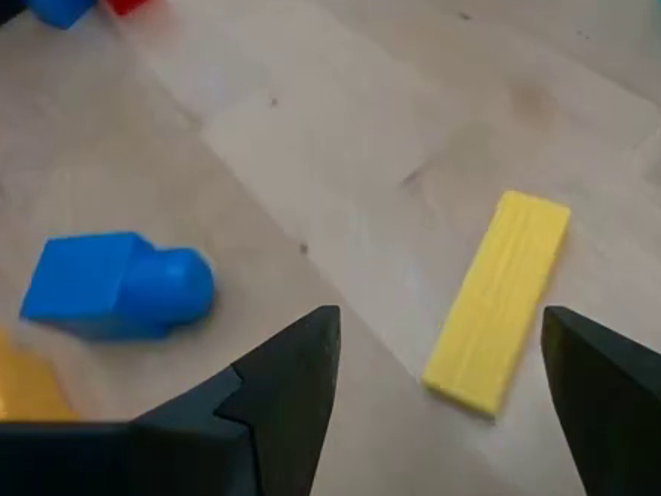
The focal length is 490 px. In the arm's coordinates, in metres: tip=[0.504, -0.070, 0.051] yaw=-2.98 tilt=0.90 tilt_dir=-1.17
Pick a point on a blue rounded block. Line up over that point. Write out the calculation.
Blue rounded block: pixel (120, 281)
Going straight down, the gripper lands at: (470, 367)
Gap right in the image ≈ -0.113 m
Gap up in the image ≈ 0.030 m
Image right, in the arm's axes = (cos(yaw), sin(yaw)) = (cos(-2.98), sin(-2.98)) = (-0.987, -0.161)
Image up, in the arm's axes = (-sin(yaw), cos(yaw)) = (0.161, -0.987)
Move = gap right × image right + gap up × image up = -0.113 × (-0.987, -0.161) + 0.030 × (0.161, -0.987) = (0.116, -0.011) m
Goal = tip + move = (0.504, -0.070) + (0.116, -0.011) = (0.620, -0.081) m
Length of the move = √(0.116² + (-0.011)²) = 0.117 m
Lined up before the move (within 0.02 m)? 0.117 ≥ 0.02, so no
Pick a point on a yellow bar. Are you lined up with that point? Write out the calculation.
Yellow bar: pixel (499, 301)
Going straight down, the gripper lands at: (470, 367)
Gap right in the image ≈ 0.010 m
Gap up in the image ≈ 0.020 m
Image right, in the arm's axes = (cos(yaw), sin(yaw)) = (cos(-2.98), sin(-2.98)) = (-0.987, -0.161)
Image up, in the arm's axes = (-sin(yaw), cos(yaw)) = (0.161, -0.987)
Move = gap right × image right + gap up × image up = 0.010 × (-0.987, -0.161) + 0.020 × (0.161, -0.987) = (-0.007, -0.021) m
Goal = tip + move = (0.504, -0.070) + (-0.007, -0.021) = (0.497, -0.091) m
Length of the move = √((-0.007)² + (-0.021)²) = 0.022 m
Lined up (within 0.02 m)? 0.022 ≥ 0.02, so no
